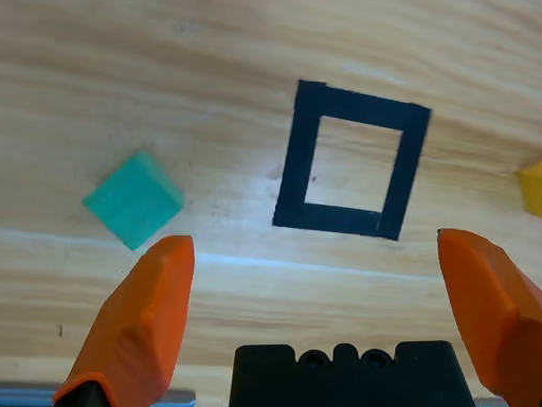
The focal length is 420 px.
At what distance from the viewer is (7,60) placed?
25.5 centimetres

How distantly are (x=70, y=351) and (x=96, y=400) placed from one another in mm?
257

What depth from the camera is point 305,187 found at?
0.301 m

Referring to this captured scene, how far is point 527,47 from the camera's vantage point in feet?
1.000

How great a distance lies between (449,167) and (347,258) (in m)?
0.105

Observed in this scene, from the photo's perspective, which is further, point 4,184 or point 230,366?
point 230,366

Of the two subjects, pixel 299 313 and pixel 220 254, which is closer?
pixel 220 254

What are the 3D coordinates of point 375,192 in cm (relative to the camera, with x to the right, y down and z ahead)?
(7.8, -0.8, 31.1)

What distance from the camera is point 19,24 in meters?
0.252

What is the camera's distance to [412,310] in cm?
33.9

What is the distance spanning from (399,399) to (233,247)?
0.240 m

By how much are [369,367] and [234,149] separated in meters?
0.228

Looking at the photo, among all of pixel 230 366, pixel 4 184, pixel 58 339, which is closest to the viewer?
pixel 4 184

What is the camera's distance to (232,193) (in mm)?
294

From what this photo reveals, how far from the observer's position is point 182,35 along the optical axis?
26.7 centimetres

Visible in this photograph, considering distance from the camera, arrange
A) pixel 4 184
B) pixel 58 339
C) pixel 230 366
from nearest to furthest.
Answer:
pixel 4 184
pixel 58 339
pixel 230 366

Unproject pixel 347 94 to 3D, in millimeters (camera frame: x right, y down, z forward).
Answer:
(54, -75, 292)

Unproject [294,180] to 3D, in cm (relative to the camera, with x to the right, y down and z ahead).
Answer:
(1.7, -1.6, 29.9)

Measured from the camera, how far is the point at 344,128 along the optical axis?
0.296 m

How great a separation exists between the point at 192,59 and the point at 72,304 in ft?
0.609

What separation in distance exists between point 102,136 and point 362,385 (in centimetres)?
24.8

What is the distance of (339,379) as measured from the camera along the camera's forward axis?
0.072 meters
